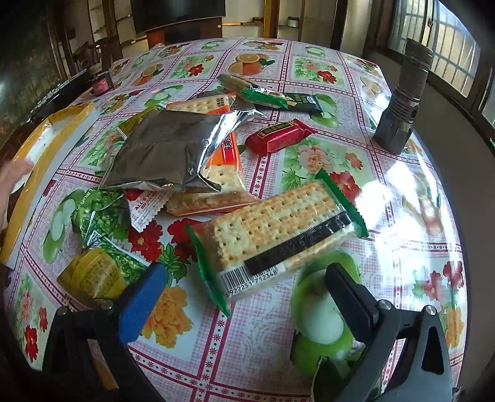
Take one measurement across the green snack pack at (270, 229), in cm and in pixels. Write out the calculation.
Physical span ≈ 4.5 cm
Endpoints: (255, 203), (295, 272)
Span in the image = √((295 − 255)² + (272 − 203)²) = 80 px
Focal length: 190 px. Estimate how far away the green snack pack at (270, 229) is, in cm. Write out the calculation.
Distance from the camera = focal length × physical span / span in the image = 190 × 4.5 / 80 = 10.7 cm
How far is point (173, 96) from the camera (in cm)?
23.6
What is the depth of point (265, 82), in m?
0.239
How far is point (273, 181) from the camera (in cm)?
14.6
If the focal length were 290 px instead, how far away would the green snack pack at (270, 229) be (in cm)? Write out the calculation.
Distance from the camera = focal length × physical span / span in the image = 290 × 4.5 / 80 = 16.3 cm
